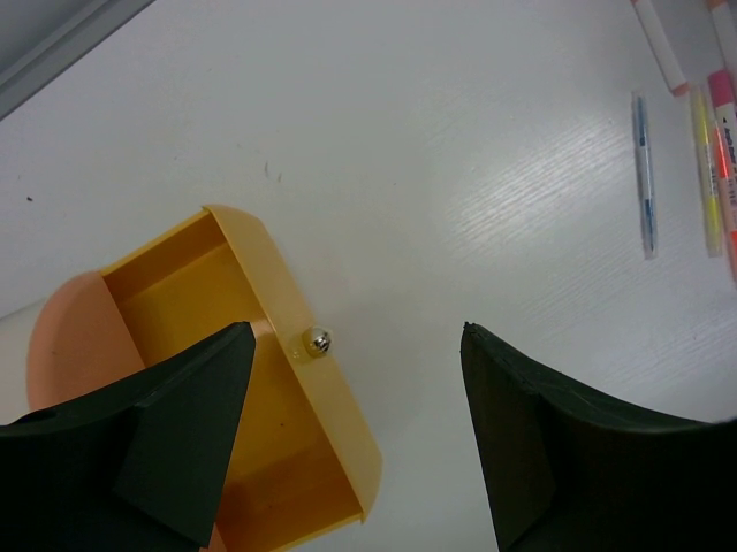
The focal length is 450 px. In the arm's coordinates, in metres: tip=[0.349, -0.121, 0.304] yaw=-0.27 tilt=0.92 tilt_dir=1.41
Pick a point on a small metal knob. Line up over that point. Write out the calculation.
Small metal knob: at (318, 338)
Where the gripper would land: (411, 307)
Offset right in the picture ≈ -0.053 m
Offset up in the picture ≈ -0.017 m
Picture right, in the arm's axes = (cos(yaw), sin(yaw)) = (cos(-0.27), sin(-0.27)) = (0.964, -0.267)
Picture up, in the arm's axes = (-sin(yaw), cos(yaw)) = (0.267, 0.964)
Move = offset right · picture right + offset up · picture up = -0.053 · (0.964, -0.267) + (-0.017) · (0.267, 0.964) = (-0.056, -0.002) m
Target = tip + move = (0.349, -0.121) + (-0.056, -0.002) = (0.293, -0.123) m
Length of the move = √((-0.056)² + (-0.002)²) = 0.056 m
Lined up to begin with (within 0.02 m)? 0.056 ≥ 0.02, so no
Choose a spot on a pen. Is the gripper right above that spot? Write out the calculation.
Pen: at (643, 163)
Where the gripper would land: (411, 307)
Offset right in the picture ≈ 0.212 m
Offset up in the picture ≈ 0.127 m
Picture right, in the arm's axes = (cos(yaw), sin(yaw)) = (cos(-0.27), sin(-0.27)) = (0.964, -0.267)
Picture up, in the arm's axes = (-sin(yaw), cos(yaw)) = (0.267, 0.964)
Move = offset right · picture right + offset up · picture up = 0.212 · (0.964, -0.267) + 0.127 · (0.267, 0.964) = (0.238, 0.066) m
Target = tip + move = (0.349, -0.121) + (0.238, 0.066) = (0.587, -0.055) m
Length of the move = √(0.238² + 0.066²) = 0.247 m
Lined up (within 0.02 m)? 0.247 ≥ 0.02, so no
